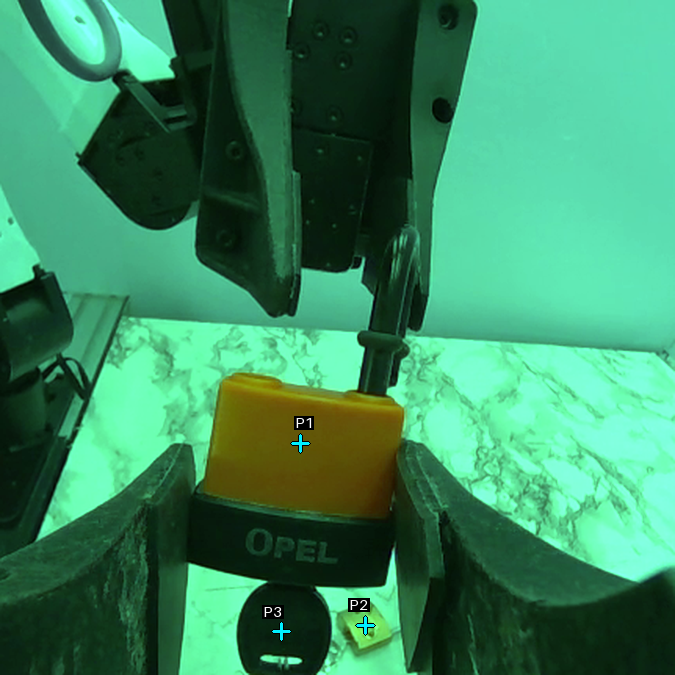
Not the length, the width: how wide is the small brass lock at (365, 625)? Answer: I'd put it at 2.9 cm.
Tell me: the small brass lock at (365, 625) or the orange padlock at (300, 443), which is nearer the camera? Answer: Going with the orange padlock.
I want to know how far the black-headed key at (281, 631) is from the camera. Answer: Roughly 14.4 cm from the viewpoint.
